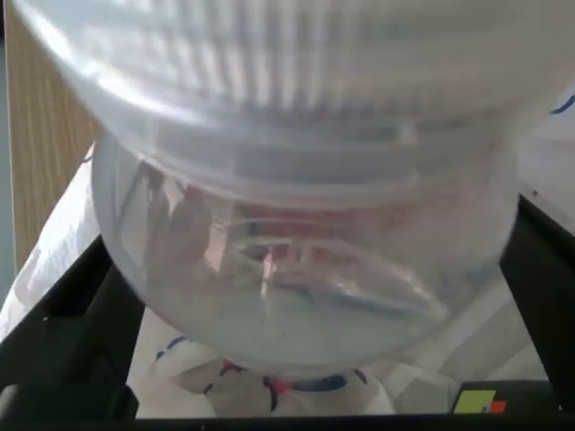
> depth from camera for point (65, 172)
[cm] Answer in JSON.
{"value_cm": 23.4}
> Are the camera and point (49, 159) separated by more than 41 centimetres? Answer in JSON.
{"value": false}
> I want to know how far point (65, 172) is from point (34, 206). [cm] Answer in JSON.
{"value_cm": 2.6}
> How far does the camera sit from point (20, 246) in cm? Answer in JSON.
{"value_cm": 21.7}
> Estimate the distance between the camera and point (2, 141). [cm] Answer in JSON.
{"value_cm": 101.5}
> Estimate the distance that separates point (2, 141) and point (49, 159). [cm] Answer in JSON.
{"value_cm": 99.3}
> How far does the camera sit from point (34, 206) in cm? Answer in JSON.
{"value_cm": 22.4}
